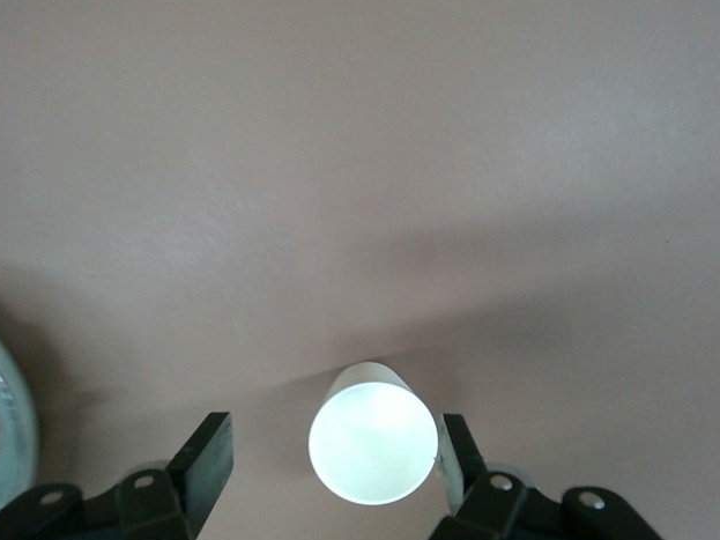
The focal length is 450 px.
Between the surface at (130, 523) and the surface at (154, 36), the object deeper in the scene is the surface at (154, 36).
